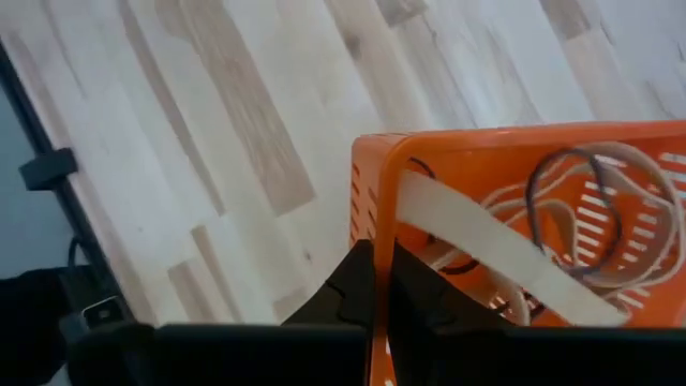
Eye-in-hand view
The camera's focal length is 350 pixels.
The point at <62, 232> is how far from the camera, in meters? 0.367 m
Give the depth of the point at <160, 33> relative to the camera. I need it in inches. 13.7 in
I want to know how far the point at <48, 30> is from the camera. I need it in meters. 0.360 m
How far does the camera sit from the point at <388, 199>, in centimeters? 8.5 cm
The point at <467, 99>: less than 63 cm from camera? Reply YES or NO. YES
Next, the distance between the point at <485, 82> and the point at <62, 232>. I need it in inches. 18.0 in
